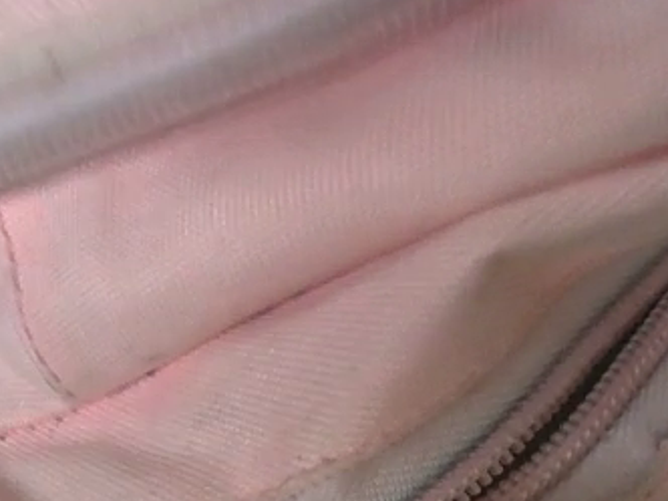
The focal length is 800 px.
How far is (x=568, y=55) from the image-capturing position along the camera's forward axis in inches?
3.90

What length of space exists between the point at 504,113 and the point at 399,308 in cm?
2.8

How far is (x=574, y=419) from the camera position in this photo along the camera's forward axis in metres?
0.105

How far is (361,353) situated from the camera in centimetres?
10.5

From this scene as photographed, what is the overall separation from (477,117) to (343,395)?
4.0 centimetres

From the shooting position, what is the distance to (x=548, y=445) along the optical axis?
105 mm

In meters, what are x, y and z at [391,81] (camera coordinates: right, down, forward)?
(0.007, -0.021, 0.103)

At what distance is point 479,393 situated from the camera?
10.6 centimetres

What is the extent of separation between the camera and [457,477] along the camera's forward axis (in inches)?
4.05

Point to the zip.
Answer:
(582, 405)

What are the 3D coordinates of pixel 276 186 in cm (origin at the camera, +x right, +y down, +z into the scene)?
(-0.7, -0.8, 10.4)

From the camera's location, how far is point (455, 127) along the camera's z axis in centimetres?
10.1

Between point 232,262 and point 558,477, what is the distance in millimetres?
53

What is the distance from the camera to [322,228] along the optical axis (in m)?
0.104
